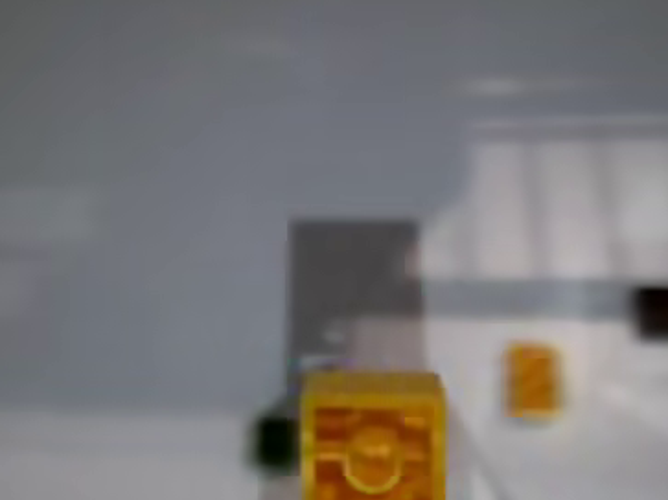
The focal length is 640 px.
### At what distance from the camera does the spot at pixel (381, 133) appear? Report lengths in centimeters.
~26.4 centimeters.

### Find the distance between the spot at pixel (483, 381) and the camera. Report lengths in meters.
~0.223 meters.

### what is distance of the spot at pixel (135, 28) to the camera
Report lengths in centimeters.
~31.1 centimeters.

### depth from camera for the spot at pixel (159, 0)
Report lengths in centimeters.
~31.4 centimeters.

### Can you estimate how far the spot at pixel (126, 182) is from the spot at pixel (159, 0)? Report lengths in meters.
~0.096 meters.

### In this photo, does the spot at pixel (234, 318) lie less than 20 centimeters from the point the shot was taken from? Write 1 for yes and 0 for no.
0

